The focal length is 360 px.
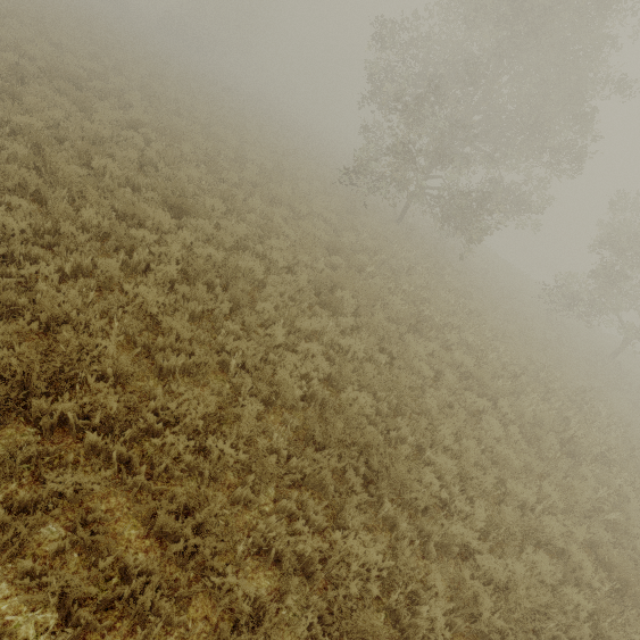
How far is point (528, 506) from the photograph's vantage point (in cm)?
677

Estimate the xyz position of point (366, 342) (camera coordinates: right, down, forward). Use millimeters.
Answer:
(1037, 521, 8219)

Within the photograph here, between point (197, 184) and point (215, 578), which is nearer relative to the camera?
point (215, 578)

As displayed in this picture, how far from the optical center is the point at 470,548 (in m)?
5.31

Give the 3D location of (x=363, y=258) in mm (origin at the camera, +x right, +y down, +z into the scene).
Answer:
(1569, -2248, 13495)

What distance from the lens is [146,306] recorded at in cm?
563

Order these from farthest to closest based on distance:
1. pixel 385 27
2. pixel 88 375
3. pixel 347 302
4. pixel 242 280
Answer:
pixel 385 27
pixel 347 302
pixel 242 280
pixel 88 375

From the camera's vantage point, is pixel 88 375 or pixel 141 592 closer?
pixel 141 592

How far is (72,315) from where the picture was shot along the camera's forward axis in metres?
4.93

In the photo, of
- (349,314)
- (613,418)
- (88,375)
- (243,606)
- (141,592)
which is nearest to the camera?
(141,592)

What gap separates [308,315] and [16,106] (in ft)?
28.1

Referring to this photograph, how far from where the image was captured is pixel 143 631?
9.30 ft

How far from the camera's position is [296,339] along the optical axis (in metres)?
7.25

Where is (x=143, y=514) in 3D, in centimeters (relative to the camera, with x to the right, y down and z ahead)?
(-186, 205, 375)

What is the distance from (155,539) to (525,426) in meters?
9.07

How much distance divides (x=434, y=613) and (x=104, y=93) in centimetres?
1741

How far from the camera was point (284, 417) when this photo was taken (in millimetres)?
5692

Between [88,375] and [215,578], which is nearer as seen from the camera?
[215,578]
